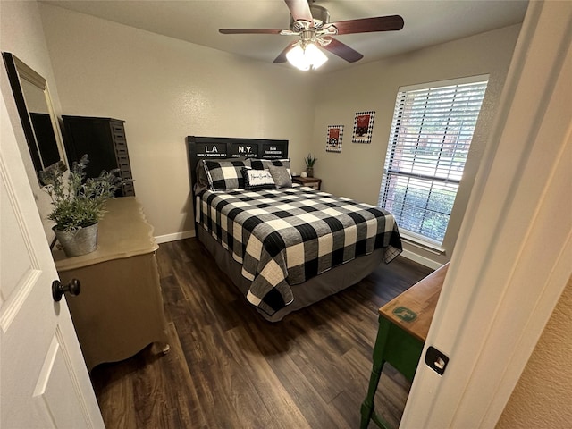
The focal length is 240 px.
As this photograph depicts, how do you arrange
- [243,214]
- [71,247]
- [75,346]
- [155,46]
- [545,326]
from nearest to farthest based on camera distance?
[545,326]
[75,346]
[71,247]
[243,214]
[155,46]

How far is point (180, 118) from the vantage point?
2.89 meters

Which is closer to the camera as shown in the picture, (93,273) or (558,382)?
(558,382)

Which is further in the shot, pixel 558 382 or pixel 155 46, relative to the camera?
pixel 155 46

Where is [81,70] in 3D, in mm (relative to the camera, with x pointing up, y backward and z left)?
(1392, -2285, 1969)

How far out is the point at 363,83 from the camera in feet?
10.6

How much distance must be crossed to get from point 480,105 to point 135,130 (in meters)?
3.59

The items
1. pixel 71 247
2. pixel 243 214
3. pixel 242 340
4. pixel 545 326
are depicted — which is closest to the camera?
pixel 545 326

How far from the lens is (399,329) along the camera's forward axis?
0.86m

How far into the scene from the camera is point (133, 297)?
133cm

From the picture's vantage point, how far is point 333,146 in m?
3.77

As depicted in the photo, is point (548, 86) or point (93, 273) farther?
point (93, 273)

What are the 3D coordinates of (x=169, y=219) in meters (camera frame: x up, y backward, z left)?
(-0.07, -3.14, 1.55)

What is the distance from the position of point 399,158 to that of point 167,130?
2.89 metres

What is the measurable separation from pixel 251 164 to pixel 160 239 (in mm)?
1551

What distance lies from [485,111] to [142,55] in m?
3.52

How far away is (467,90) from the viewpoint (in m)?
2.36

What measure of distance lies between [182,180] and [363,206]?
2280 millimetres

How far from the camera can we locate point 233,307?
79.4 inches

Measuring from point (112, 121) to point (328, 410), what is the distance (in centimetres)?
279

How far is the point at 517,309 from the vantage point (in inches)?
15.3

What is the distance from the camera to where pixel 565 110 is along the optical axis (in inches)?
12.5

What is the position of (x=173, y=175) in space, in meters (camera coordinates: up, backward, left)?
(0.50, -3.02, 1.43)
